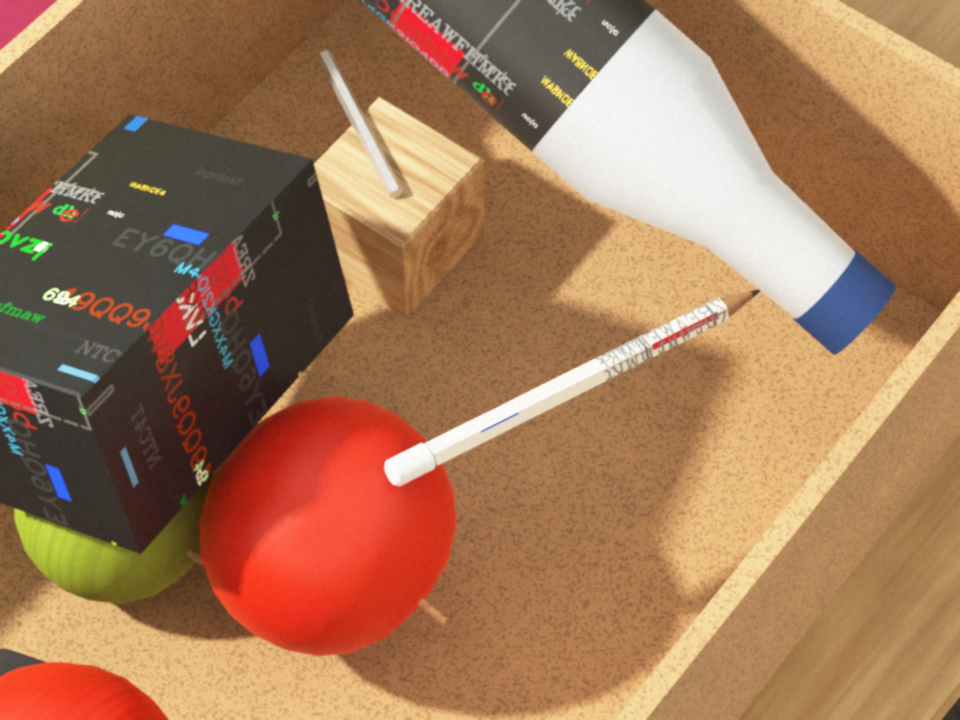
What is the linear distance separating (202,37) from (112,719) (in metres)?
0.276

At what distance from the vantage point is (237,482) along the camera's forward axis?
0.704 meters

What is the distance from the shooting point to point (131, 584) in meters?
0.736

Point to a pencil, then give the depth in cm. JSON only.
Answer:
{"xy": [561, 389], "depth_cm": 71.4}

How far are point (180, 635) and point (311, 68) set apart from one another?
242 mm

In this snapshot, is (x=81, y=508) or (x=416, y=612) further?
(x=416, y=612)

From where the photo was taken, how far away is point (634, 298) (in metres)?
0.837

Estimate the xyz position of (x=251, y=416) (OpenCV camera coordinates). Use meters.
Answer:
(-0.071, 0.017, 0.715)

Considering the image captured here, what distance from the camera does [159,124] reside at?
2.417 ft

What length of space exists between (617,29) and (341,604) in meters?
0.195

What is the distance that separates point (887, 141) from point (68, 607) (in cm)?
31.7

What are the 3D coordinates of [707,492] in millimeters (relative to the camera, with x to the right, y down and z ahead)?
(78, 46, 795)

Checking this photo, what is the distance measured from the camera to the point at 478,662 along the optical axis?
2.499 ft

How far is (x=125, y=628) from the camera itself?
76.8 cm

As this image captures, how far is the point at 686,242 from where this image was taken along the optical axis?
0.849 meters

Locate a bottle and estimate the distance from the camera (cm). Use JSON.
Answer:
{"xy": [646, 139], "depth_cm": 71.2}

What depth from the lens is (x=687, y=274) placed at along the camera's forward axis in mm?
842

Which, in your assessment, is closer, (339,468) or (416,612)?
(339,468)

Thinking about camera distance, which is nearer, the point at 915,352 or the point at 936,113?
the point at 915,352
